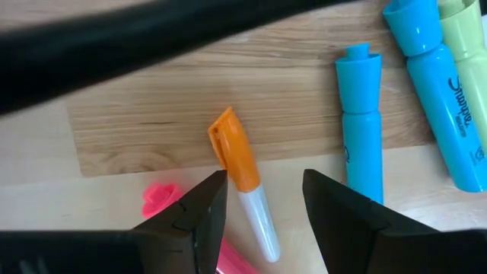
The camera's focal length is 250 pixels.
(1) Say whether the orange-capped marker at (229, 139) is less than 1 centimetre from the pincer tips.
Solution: no
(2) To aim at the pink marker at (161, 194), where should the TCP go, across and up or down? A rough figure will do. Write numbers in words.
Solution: five centimetres left and one centimetre down
